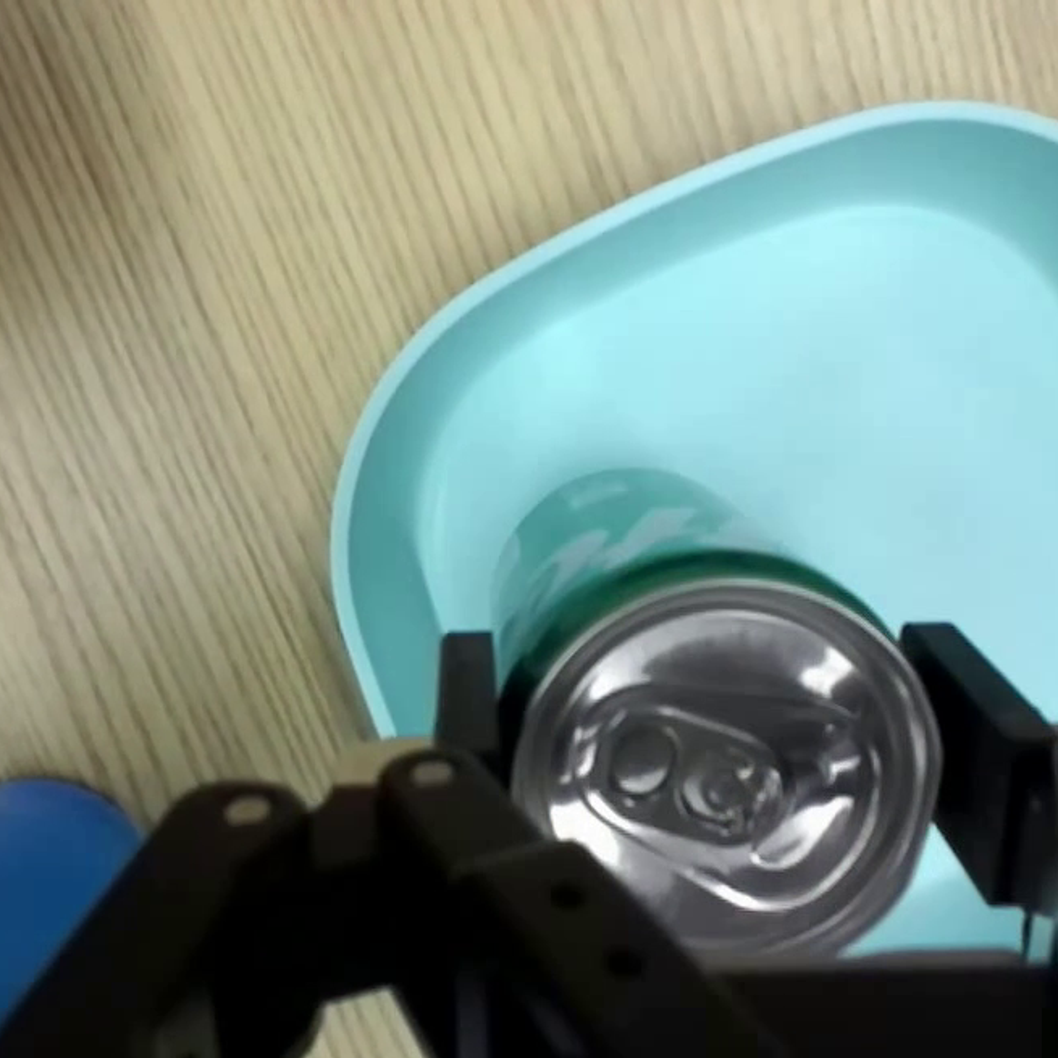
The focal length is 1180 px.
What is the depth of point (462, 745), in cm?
13.3
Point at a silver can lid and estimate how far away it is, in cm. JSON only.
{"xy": [727, 748], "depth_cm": 14.7}
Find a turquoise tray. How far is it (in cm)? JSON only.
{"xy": [894, 328], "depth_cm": 25.4}
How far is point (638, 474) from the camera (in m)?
0.250
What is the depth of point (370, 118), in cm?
24.5
